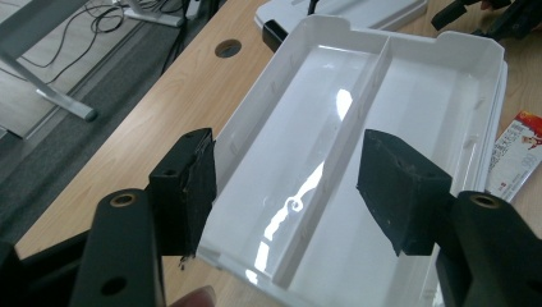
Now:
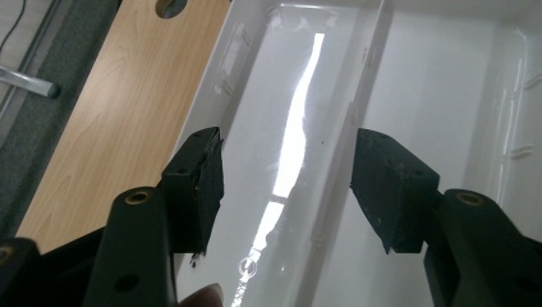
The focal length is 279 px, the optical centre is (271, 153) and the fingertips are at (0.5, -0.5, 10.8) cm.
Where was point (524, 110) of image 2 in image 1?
[473, 120]
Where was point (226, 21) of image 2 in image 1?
[280, 49]
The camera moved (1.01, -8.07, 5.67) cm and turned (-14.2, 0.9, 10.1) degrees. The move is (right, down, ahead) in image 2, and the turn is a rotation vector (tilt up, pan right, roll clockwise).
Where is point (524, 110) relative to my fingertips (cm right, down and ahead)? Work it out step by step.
Match in image 1: (473, 120)
Lens distortion: small
Without the rotation = (473, 120) rotated by (14.2, -0.9, -10.1) degrees = (466, 9)
Disparity in y = 9 - 110 = -101 px
Pixels from centre = 9 - 153 = -144 px
Depth = (focal length * move down - pixels from centre * move ahead) / disparity = (279 * (-8.07) - (-144) * 5.67) / (-101) = (-2251.53 - (-816.48)) / (-101) = -1435.05 / (-101) = 14.2 cm
Right of the camera ≈ 13.1 cm
Down from the camera ≈ -2.2 cm
From the fingertips = (right, down, depth) - fingertips = (13.1, -2.2, 14.2) - (0.5, -0.5, 10.8) = (12.6, -1.7, 3.4) cm
Between the fingers? no
